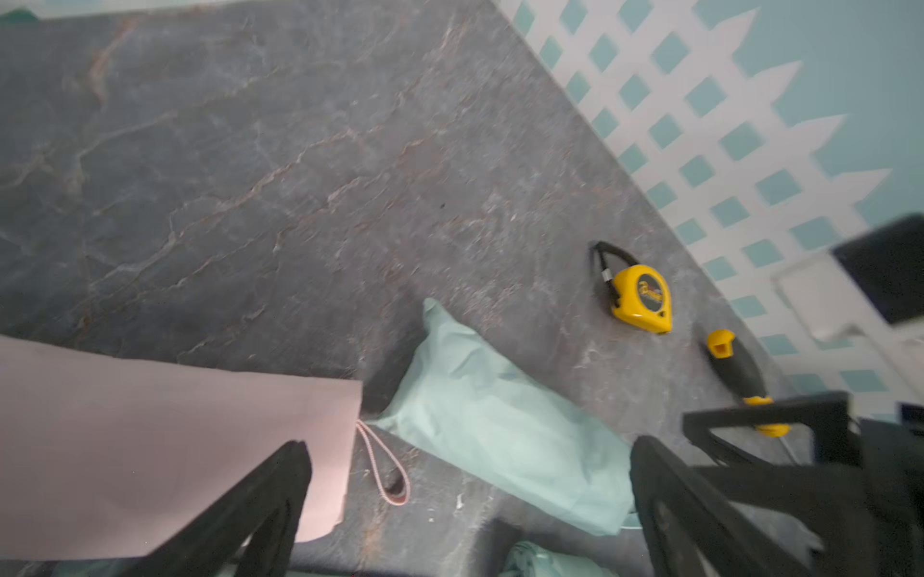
From the camera's view, is the claim 'the screwdriver at (738,371) is not right of the pink sleeve at (149,449)' mistaken?
yes
If the frame were rotated by one half-turn, where would the screwdriver at (738,371) sit relative to the pink sleeve at (149,449), left or right?
left
If the pink sleeve at (149,449) gets picked up only if it is not closer to the camera than the screwdriver at (738,371), does the pink sleeve at (149,449) get picked up?
no
If the camera's view of one object were obstructed by the other after lining them up, which would be getting obstructed, the screwdriver at (738,371) or the pink sleeve at (149,449)?
the screwdriver
